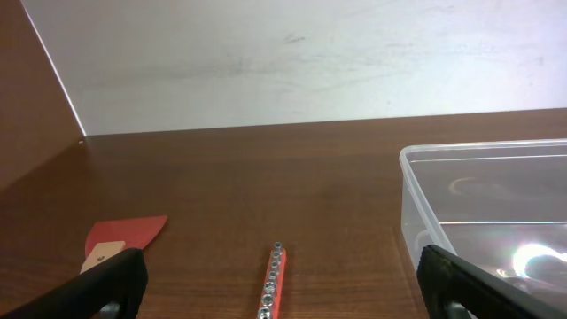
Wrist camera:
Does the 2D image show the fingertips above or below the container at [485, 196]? below
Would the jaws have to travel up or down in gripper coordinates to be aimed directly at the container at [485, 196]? down
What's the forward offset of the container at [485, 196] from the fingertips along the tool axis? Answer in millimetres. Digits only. 196
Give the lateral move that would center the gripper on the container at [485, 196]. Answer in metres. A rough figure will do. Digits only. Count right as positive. +0.22
